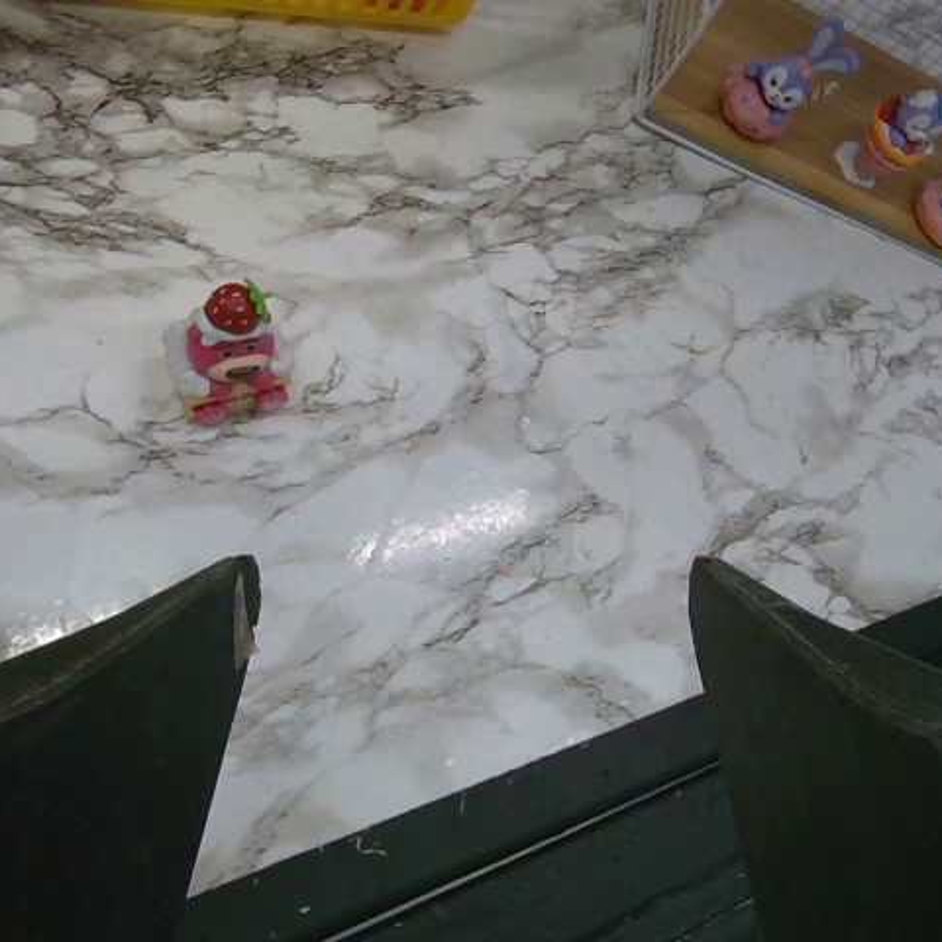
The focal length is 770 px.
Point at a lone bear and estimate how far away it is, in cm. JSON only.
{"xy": [228, 354], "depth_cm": 32.2}
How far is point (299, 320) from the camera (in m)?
0.390
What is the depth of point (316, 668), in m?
0.343
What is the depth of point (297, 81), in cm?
43.4
